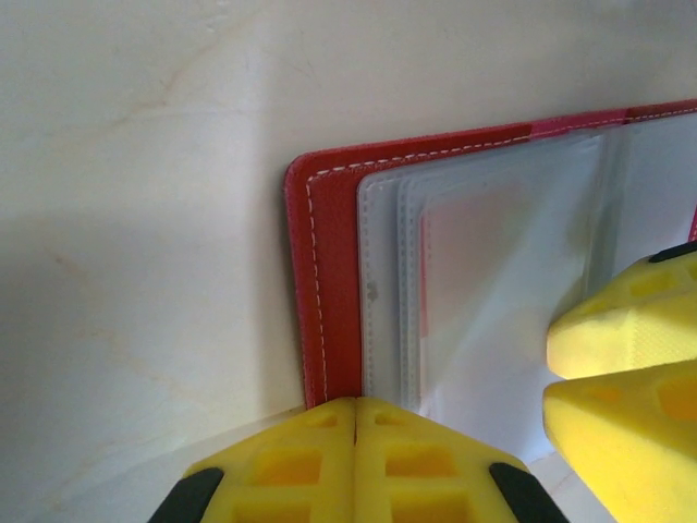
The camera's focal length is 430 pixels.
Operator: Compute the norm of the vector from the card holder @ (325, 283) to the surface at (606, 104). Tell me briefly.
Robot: roughly 9.5 centimetres
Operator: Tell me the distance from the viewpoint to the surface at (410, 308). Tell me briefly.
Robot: Roughly 8.9 centimetres.
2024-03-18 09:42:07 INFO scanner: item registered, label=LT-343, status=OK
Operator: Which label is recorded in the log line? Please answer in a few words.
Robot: LT-343
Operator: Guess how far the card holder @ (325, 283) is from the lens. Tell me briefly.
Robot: Close to 7.7 centimetres.
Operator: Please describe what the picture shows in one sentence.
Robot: An open red holder with clear plastic sleeves lies on a pale, marble-like surface, with yellow gripper fingers at the edges of the view.
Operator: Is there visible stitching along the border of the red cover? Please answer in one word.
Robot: Yes
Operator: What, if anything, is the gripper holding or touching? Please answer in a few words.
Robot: Possibly touching the red-covered holder
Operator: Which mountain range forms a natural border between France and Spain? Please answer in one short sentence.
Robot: The Pyrenees form a natural border between France and Spain.
